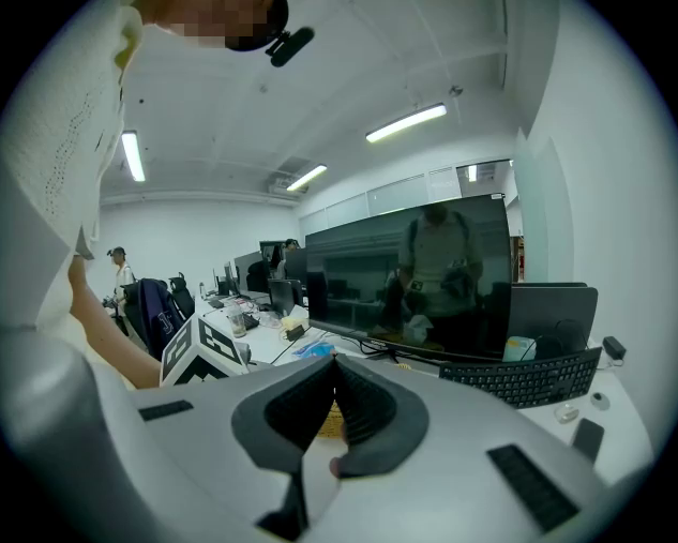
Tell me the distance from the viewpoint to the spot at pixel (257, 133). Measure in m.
2.151 m from the camera.
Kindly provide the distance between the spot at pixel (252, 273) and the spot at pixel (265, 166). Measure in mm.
3421 mm
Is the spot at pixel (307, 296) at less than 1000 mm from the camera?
yes
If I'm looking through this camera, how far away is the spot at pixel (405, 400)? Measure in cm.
Estimated at 4.9 cm.
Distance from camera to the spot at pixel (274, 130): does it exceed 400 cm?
no
